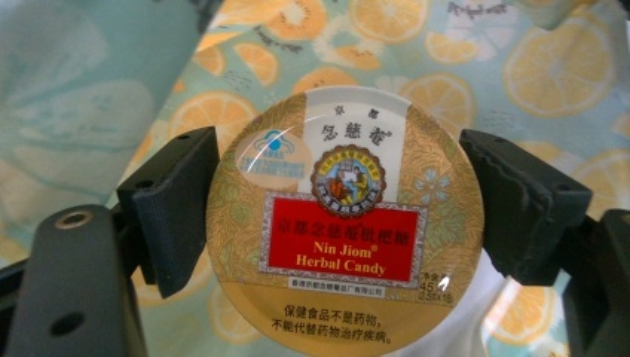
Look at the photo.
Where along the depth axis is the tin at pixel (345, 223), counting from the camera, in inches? 2.9
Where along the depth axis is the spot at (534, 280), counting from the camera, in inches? 2.8
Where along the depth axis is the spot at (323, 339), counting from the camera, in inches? 3.0
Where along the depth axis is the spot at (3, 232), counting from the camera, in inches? 5.2
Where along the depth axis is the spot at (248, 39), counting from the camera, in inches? 7.7
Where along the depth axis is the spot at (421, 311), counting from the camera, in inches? 2.9
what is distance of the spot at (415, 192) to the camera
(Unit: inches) 2.9
